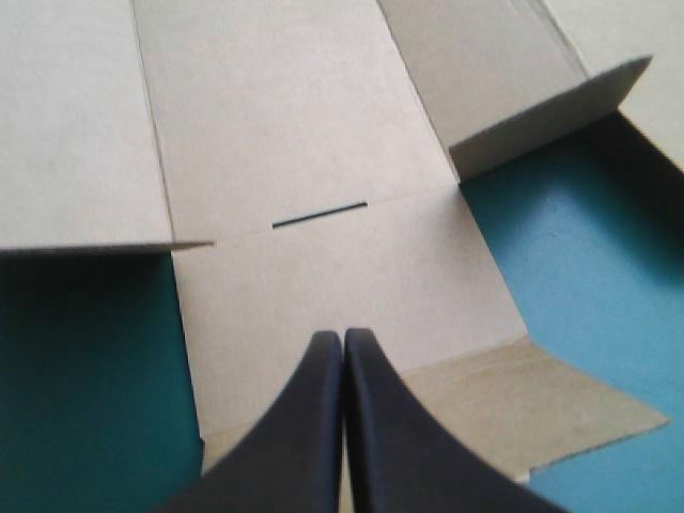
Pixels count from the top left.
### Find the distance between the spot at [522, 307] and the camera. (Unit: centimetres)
29.9 centimetres

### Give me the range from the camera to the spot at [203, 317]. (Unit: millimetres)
285 millimetres

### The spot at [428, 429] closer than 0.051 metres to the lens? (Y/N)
N

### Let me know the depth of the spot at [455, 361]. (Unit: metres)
0.282 metres

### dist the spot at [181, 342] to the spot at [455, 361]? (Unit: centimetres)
14.6 centimetres

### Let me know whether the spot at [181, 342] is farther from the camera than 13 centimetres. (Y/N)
Y

